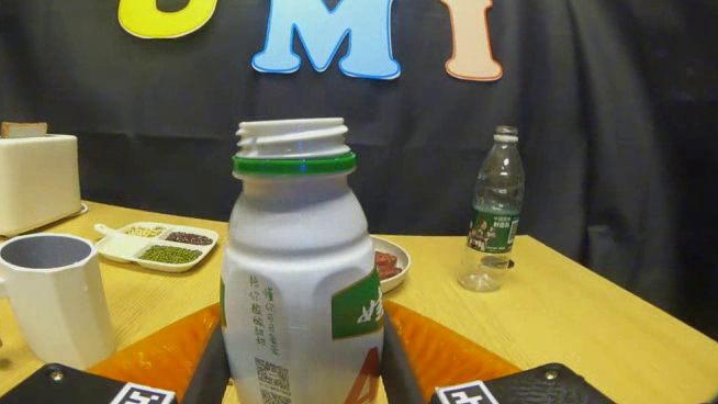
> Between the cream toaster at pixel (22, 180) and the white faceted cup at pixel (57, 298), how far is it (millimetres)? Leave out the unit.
391
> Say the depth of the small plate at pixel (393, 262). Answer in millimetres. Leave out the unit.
473
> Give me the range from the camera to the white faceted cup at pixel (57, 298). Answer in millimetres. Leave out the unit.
141
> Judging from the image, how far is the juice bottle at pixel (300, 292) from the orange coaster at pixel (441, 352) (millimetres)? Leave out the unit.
53
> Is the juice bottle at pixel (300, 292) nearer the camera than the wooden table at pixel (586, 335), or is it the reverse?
juice bottle
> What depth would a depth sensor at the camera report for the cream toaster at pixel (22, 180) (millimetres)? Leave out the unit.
351
